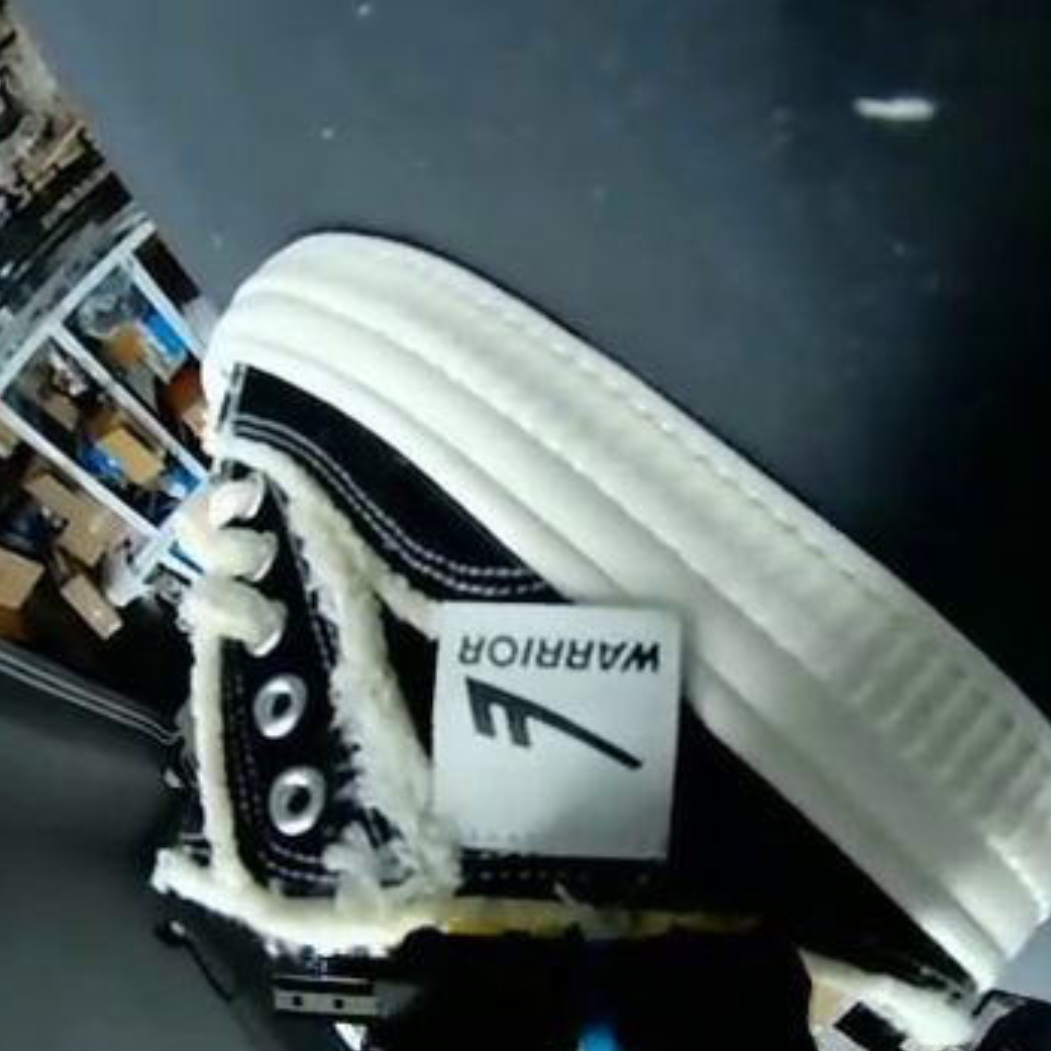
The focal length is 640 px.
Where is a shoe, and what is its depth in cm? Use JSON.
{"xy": [419, 443], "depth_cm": 10.0}
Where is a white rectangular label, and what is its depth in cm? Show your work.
Position in the image: (555, 707)
Edge pixels: (548, 855), (562, 607)
Size in pixels = √((562 − 548)² + (855 − 607)²) = 248 px
Actual size ≈ 3.6 cm
Distance from the camera = focal length × actual size / size in pixels = 640 × 3.6 / 248 = 9.3 cm
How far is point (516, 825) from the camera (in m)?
0.089
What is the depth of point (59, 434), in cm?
188.1
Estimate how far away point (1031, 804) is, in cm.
7.5
